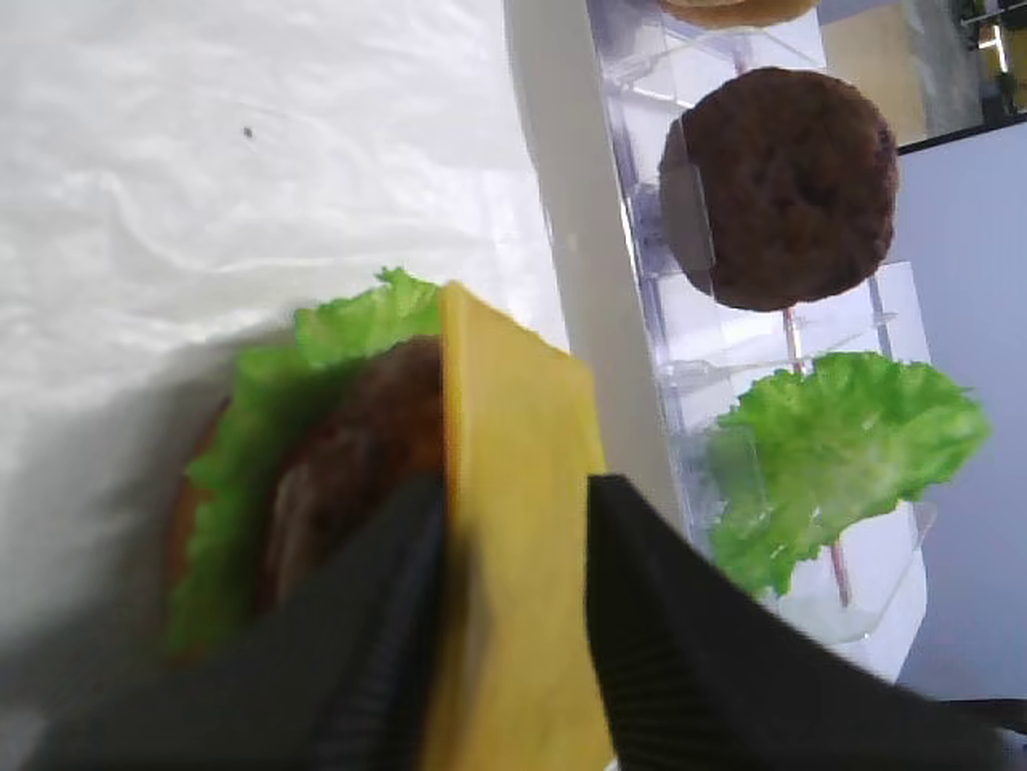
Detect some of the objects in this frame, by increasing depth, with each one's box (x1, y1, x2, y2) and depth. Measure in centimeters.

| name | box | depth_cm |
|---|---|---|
| brown burger patty | [262, 337, 444, 604] | 13.5 |
| green lettuce leaf | [165, 270, 441, 655] | 14.3 |
| brown burger patty | [660, 69, 897, 310] | 28.7 |
| clear plastic tray | [589, 0, 934, 644] | 31.0 |
| green lettuce leaf | [708, 353, 990, 594] | 31.1 |

